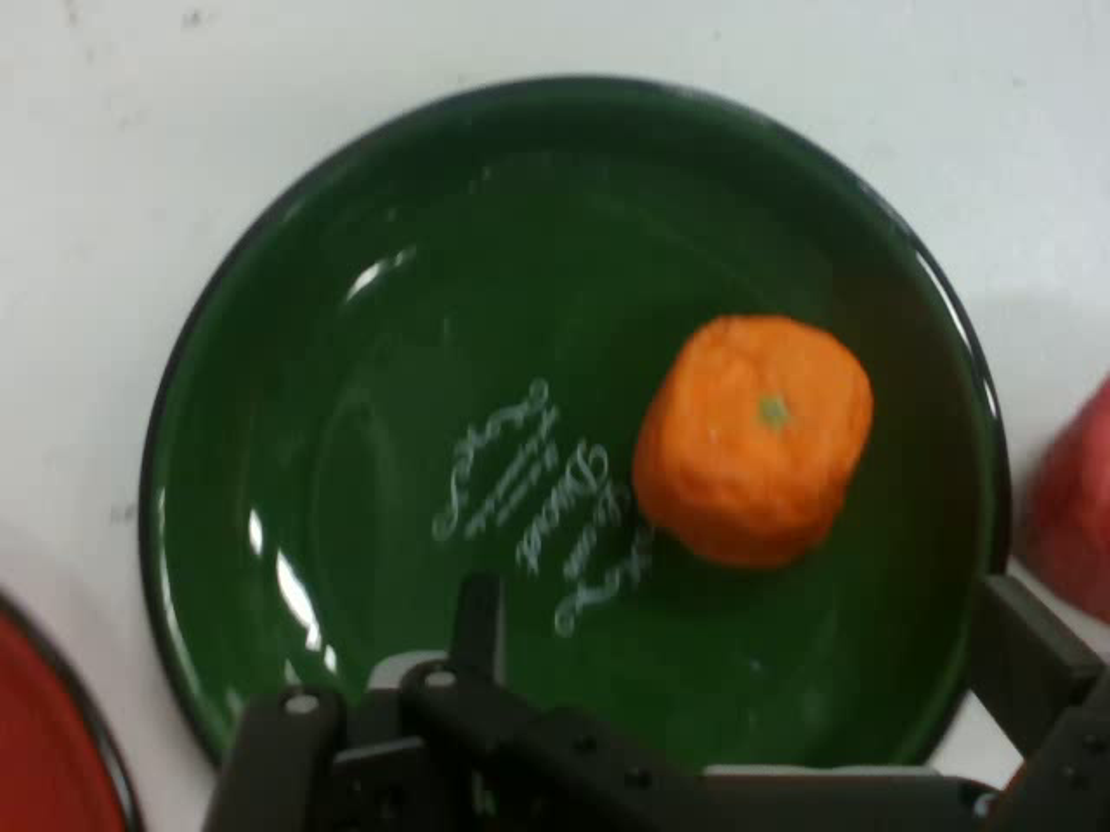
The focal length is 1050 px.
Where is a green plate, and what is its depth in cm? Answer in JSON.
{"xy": [347, 347], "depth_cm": 31.1}
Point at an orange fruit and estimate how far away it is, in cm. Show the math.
Location: (757, 441)
Endpoints: (706, 558), (797, 322)
Apparent size = sqrt((797 - 706)^2 + (558 - 322)^2) = 253 px
Real size: about 6.4 cm
Depth = focal length * real size / apparent size = 1050 * 6.4 / 253 = 26.6 cm
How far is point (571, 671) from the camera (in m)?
0.286
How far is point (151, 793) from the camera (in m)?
0.293
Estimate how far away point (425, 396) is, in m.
0.309
